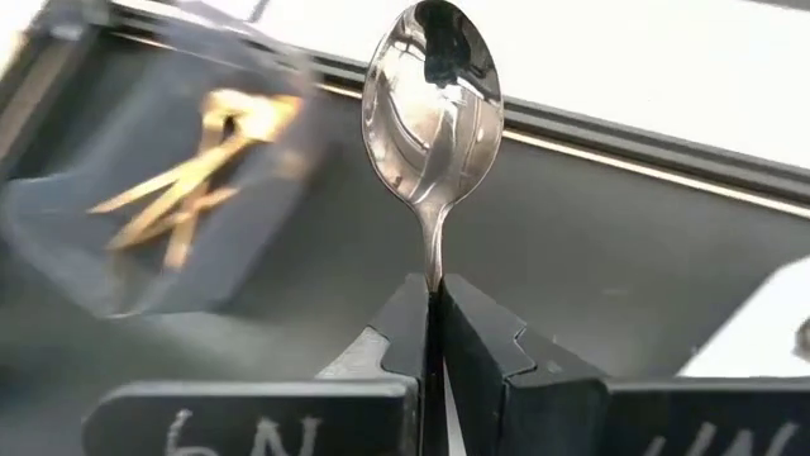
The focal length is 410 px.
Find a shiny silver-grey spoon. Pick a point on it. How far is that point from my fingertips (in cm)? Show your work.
Where the fingertips would meet: at (441, 295), depth: about 10.9 cm
Shiny silver-grey spoon: at (432, 103), depth: about 10.7 cm
Forward = object depth - fingertip depth = 10.7 - 10.9 = -0.2 cm
Right of the fingertips: about -0.3 cm
Down from the fingertips: about -5.0 cm
Straight-line distance = sqrt(forward^2 + right^2 + down^2) = sqrt((-0.2)^2 + (-0.3)^2 + (-5.0)^2) = 5.0 cm
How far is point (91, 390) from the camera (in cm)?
31.3
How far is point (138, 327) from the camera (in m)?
0.322
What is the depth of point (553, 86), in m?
0.328
